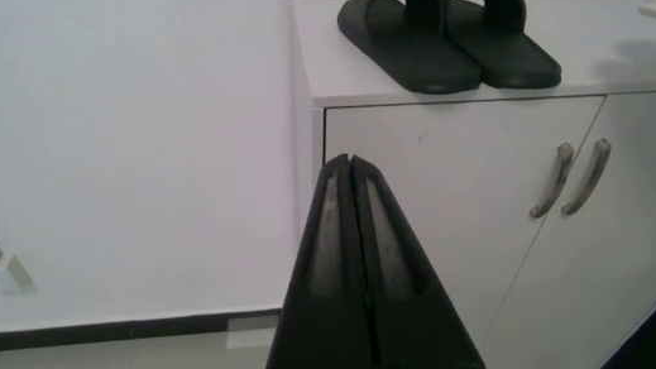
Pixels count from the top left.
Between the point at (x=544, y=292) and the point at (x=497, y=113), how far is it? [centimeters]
26.8
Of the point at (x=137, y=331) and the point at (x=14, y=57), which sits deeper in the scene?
point at (x=137, y=331)
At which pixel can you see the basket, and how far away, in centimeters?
basket not found
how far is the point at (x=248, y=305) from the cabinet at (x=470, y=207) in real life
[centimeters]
52.1
